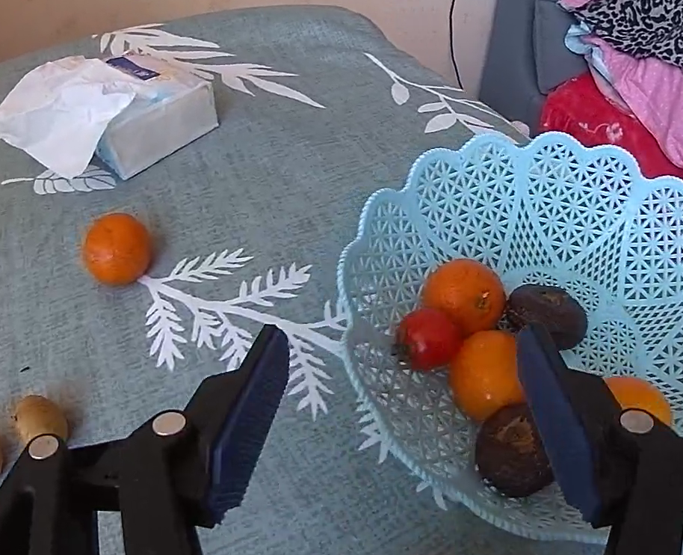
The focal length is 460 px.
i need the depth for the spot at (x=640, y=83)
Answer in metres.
1.018
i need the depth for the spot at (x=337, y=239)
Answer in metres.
0.271
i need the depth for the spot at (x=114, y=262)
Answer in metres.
0.224
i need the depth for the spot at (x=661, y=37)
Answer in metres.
0.939
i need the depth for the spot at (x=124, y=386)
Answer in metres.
0.202
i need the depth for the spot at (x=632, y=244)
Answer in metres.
0.231
